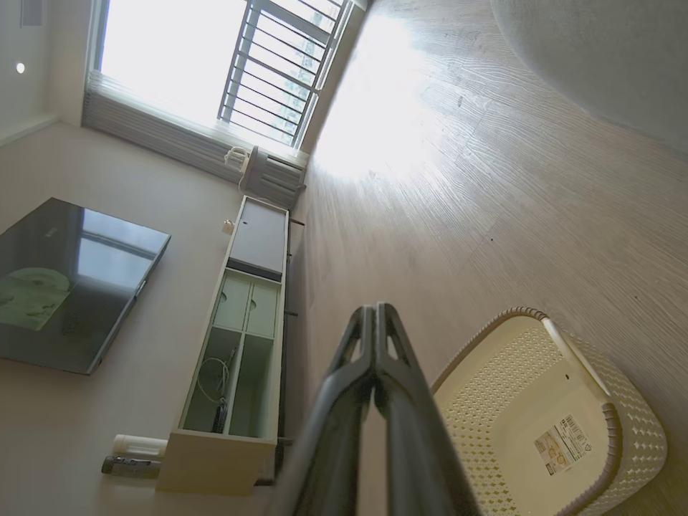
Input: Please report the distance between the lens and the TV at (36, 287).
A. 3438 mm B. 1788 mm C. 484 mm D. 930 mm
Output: B
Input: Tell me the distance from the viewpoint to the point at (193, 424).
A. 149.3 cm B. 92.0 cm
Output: A
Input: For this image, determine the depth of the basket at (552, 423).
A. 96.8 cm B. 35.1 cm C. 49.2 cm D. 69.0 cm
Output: C
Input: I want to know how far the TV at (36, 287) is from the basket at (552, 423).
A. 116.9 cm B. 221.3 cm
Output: B
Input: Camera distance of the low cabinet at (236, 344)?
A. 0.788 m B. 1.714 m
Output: B
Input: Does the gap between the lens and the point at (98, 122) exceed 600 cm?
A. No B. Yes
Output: A
